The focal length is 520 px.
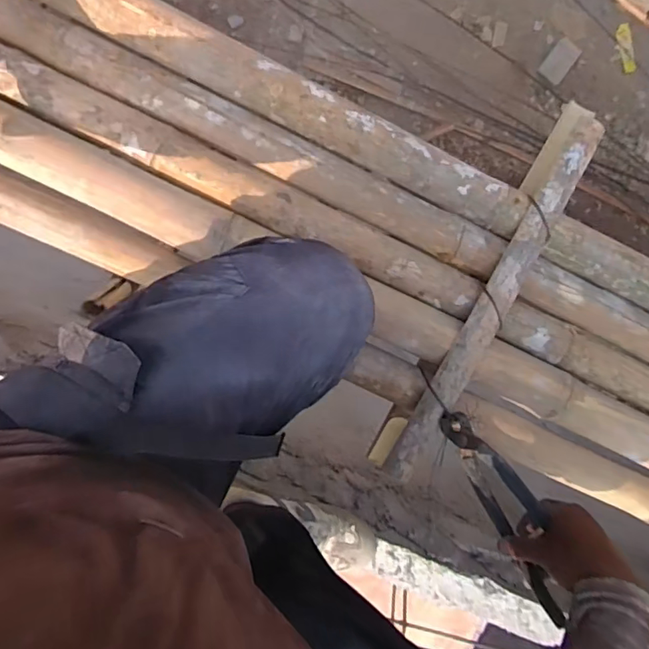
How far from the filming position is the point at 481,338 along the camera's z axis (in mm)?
613

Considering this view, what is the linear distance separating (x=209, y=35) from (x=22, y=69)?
20.3 cm

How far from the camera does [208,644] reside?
21.1 cm

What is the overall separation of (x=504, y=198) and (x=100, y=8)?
49.0 cm

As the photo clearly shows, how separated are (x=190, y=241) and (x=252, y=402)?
0.223 metres

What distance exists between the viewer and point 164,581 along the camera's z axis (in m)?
0.223

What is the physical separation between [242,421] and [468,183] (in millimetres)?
378

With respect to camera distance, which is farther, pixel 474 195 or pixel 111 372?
pixel 474 195

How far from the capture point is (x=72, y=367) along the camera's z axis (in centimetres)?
44.2

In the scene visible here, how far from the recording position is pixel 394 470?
628mm

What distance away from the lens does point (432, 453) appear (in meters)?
0.624

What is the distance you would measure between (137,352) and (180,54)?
343 mm

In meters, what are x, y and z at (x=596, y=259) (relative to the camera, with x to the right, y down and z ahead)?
(0.335, -0.080, 0.639)

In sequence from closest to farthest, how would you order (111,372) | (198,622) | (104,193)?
(198,622) → (111,372) → (104,193)

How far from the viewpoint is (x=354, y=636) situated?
0.487m

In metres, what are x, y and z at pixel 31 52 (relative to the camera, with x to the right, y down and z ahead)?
(-0.320, -0.298, 0.567)

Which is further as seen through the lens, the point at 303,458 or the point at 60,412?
the point at 303,458

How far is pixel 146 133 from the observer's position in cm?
57.7

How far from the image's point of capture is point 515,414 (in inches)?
25.46

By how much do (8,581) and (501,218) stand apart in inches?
23.08

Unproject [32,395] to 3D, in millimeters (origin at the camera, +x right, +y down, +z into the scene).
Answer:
(-246, 60, 438)

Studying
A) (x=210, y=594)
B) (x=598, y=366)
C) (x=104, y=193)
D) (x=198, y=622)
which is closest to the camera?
(x=198, y=622)

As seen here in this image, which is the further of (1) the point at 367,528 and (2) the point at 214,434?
(1) the point at 367,528
